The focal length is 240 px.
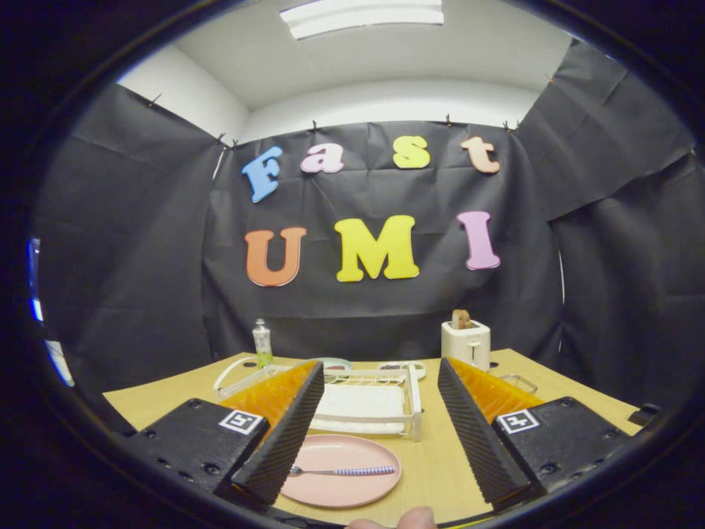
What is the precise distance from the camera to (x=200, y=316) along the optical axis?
97.0 centimetres

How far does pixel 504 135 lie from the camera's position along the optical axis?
1.006 meters

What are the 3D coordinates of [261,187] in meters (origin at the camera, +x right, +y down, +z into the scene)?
(-0.496, -0.463, 1.130)

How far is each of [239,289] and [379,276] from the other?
66.4cm

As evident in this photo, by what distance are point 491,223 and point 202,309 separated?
4.881ft

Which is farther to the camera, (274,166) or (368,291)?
(274,166)

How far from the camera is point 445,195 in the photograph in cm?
103.1

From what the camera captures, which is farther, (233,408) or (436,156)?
(436,156)

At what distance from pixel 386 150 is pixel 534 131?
88.1cm

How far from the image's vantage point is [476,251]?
957 mm

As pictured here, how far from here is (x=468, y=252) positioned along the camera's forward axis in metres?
0.961

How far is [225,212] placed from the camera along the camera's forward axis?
108.6 centimetres

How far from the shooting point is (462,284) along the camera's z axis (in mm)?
936

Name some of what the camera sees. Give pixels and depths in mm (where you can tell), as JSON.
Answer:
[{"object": "white toaster", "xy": [465, 342], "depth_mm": 572}, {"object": "blue-and-white checked handle", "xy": [374, 472]}, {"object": "pale wooden table", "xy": [553, 382], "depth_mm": 349}, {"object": "white wire dish rack", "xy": [377, 404]}]

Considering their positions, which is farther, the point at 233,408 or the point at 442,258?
the point at 442,258

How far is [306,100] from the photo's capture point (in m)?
1.387

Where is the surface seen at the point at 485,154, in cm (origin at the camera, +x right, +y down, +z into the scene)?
(70.4, -71.2, 102.0)

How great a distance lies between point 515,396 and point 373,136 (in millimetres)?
1392
